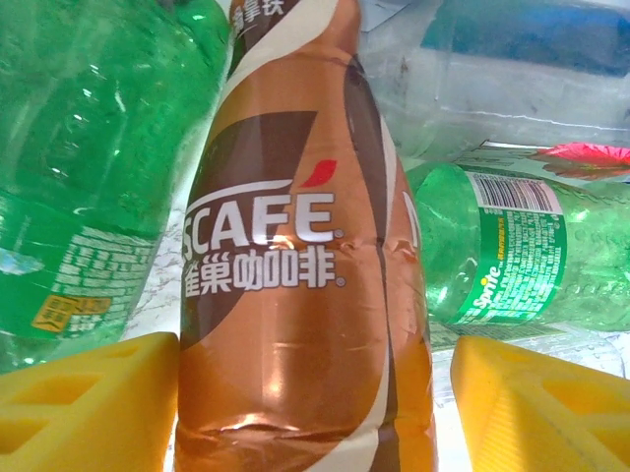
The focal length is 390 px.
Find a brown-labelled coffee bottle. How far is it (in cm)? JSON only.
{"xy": [295, 246], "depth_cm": 7.0}
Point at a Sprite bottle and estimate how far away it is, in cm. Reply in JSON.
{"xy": [522, 256], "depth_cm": 12.2}
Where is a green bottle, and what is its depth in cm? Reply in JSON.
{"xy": [79, 147], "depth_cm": 9.1}
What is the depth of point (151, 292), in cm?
14.9
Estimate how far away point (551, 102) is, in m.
0.179
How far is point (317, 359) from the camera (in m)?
0.067
